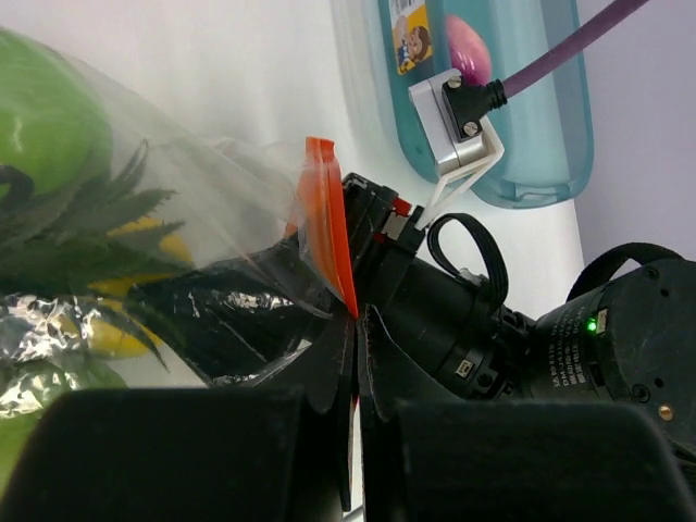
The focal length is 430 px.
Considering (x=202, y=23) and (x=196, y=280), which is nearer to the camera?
(x=196, y=280)

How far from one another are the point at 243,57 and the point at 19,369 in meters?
0.236

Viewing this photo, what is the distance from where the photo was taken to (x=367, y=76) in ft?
1.226

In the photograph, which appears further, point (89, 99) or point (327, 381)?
point (89, 99)

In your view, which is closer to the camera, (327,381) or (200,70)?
(327,381)

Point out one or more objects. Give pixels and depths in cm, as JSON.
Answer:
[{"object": "zip strip", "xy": [327, 218], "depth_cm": 14.4}]

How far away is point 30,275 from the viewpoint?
0.217 m

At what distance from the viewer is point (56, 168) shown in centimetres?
22.9

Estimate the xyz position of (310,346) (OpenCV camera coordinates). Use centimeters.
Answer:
(-1.0, 2.1, 10.3)

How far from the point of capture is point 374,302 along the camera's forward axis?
16.3 cm

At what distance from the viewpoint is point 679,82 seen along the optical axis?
0.520 metres

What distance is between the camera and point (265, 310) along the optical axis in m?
0.172

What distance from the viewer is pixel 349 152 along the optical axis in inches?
13.91

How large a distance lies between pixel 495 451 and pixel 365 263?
132 millimetres

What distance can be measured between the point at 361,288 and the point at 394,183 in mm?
235

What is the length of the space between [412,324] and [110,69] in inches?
9.06

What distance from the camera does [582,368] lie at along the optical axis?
0.411 feet

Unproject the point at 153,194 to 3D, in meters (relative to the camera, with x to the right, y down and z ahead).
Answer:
(-0.124, -0.042, 0.262)
